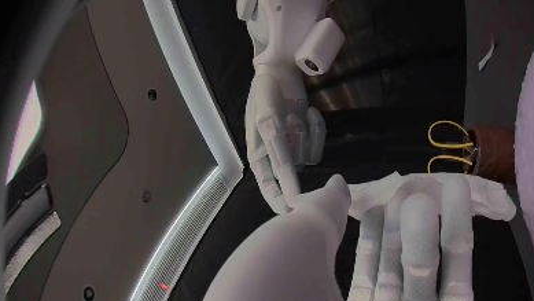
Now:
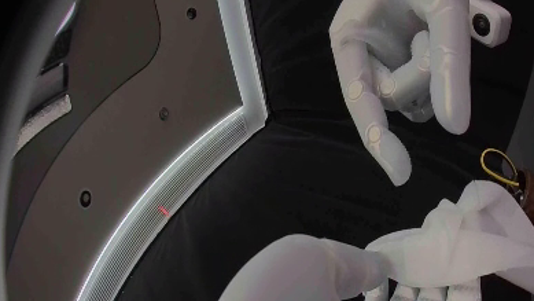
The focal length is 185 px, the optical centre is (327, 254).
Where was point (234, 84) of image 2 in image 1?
[205, 147]
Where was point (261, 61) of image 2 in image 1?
[226, 117]
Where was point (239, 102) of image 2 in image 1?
[214, 162]
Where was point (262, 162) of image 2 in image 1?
[246, 212]
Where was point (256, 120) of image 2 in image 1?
[233, 174]
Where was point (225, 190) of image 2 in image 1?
[217, 249]
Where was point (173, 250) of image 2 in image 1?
out of view
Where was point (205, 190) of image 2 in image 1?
[199, 255]
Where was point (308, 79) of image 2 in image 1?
hidden
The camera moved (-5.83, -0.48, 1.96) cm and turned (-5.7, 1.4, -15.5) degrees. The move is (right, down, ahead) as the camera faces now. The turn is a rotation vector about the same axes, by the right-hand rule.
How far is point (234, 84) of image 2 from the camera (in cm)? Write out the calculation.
In image 1: (205, 147)
Lens distortion: too large to triangulate
Estimated depth ~ 106.7 cm
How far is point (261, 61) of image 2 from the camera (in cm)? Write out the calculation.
In image 1: (226, 117)
Lens distortion: too large to triangulate
Estimated depth ~ 114.4 cm
